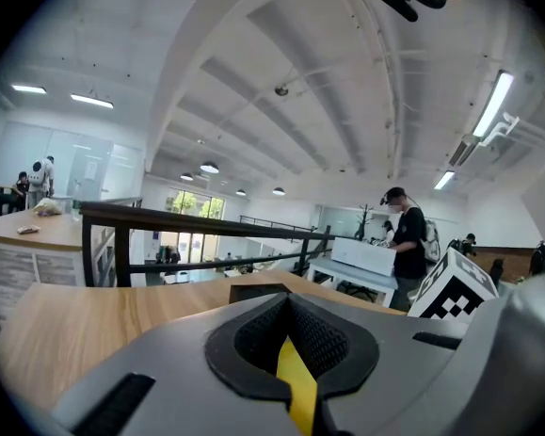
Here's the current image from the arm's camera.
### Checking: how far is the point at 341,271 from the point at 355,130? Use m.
3.44 m

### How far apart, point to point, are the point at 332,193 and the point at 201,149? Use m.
5.24 m

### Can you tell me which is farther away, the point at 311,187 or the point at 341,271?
The point at 311,187, by depth.

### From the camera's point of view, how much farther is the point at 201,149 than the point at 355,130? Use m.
Approximately 2.01 m.

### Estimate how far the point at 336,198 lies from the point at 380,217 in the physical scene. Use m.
approx 1.89 m

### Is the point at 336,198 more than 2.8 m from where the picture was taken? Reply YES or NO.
YES

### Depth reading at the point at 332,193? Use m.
Depth: 5.17 m.

